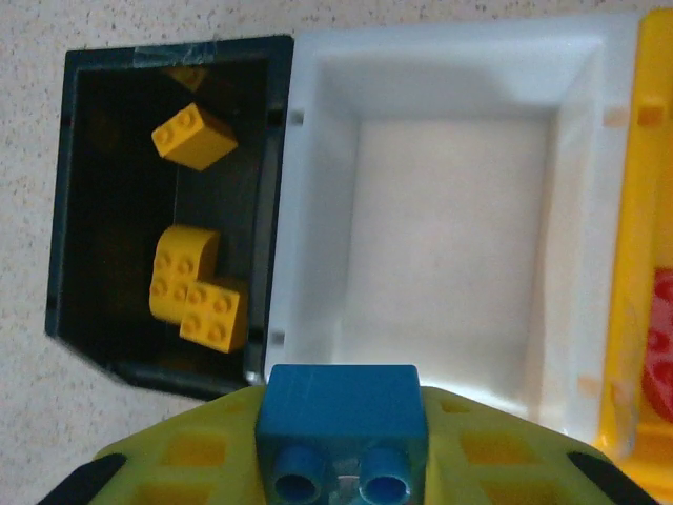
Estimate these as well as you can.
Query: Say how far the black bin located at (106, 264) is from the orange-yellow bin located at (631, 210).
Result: 24.1cm
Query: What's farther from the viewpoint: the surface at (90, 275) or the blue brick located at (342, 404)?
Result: The surface at (90, 275)
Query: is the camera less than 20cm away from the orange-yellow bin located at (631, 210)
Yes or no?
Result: Yes
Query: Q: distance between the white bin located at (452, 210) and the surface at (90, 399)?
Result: 28.0cm
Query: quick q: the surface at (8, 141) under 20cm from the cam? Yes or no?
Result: No
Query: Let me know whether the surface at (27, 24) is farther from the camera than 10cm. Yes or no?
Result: Yes
